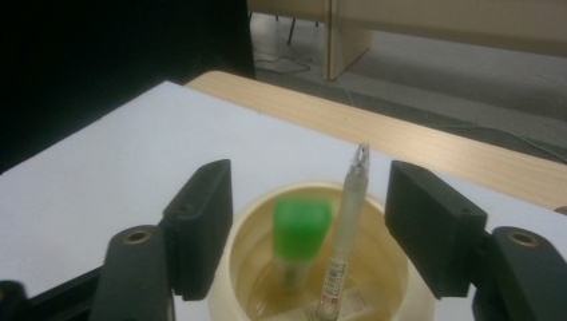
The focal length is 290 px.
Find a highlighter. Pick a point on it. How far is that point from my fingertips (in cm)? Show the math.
Where the fingertips would meet: at (306, 177), depth ≈ 11.2 cm
Highlighter: at (301, 214), depth ≈ 15.3 cm
Forward = object depth - fingertip depth = 15.3 - 11.2 = 4.1 cm
Right of the fingertips ≈ 0.1 cm
Down from the fingertips ≈ 2.2 cm
Straight-line distance = sqrt(forward^2 + right^2 + down^2) = sqrt(4.1^2 + 0.1^2 + 2.2^2) = 4.7 cm
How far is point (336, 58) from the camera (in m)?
1.815
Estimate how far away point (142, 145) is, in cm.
36.2
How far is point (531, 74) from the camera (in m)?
1.760
